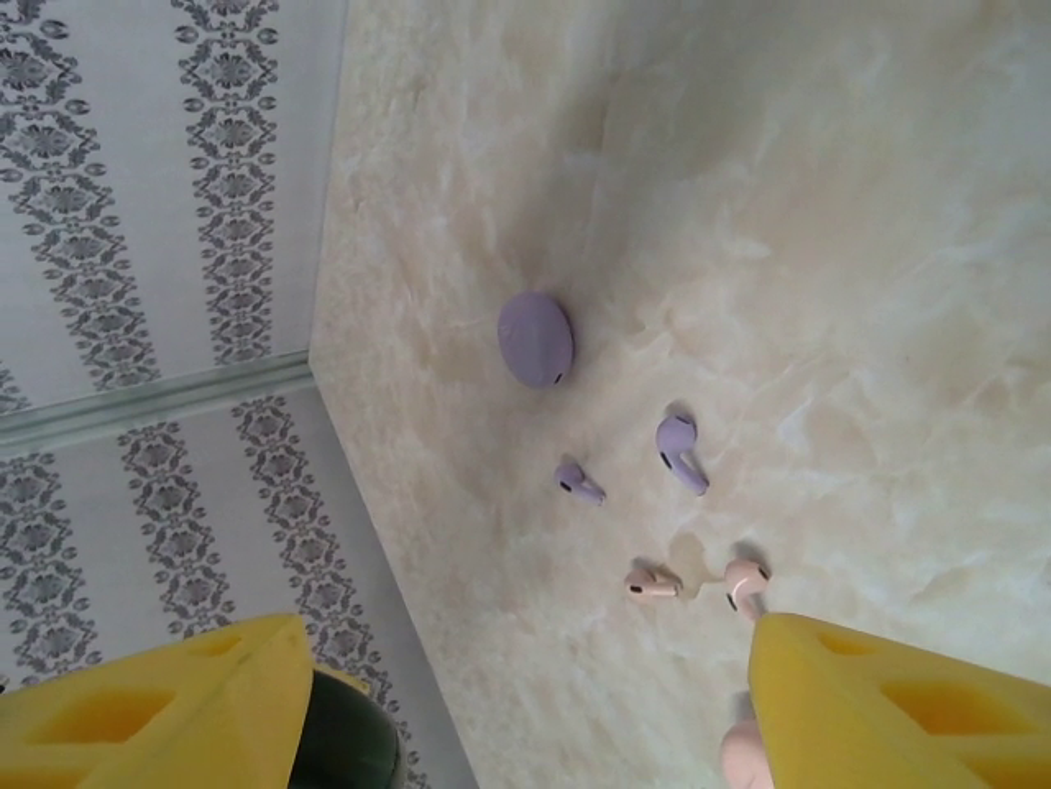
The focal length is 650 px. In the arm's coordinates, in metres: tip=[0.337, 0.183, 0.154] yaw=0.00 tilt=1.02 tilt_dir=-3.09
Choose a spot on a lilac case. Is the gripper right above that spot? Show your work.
Lilac case: pixel (536, 341)
Spot straight below the gripper: (1019, 399)
Gap right in the picture: about -0.187 m
Gap up in the picture: about -0.046 m (as if seen from straight overhead; perspective puts the point's pixel above the landing spot)
Picture right, in the arm's axes = (cos(yaw), sin(yaw)) = (cos(0.00), sin(0.00)) = (1.000, 0.000)
Picture up, in the arm's axes = (-sin(yaw), cos(yaw)) = (0.000, 1.000)
Move = gap right * picture right + gap up * picture up = -0.187 * (1.000, 0.000) + (-0.046) * (0.000, 1.000) = (-0.187, -0.046) m
Goal = tip + move = (0.337, 0.183) + (-0.187, -0.046) = (0.150, 0.137) m
Distance to move = sqrt((-0.187)^2 + (-0.046)^2) = 0.193 m
Lined up (within 0.02 m)? 0.193 >= 0.02, so no
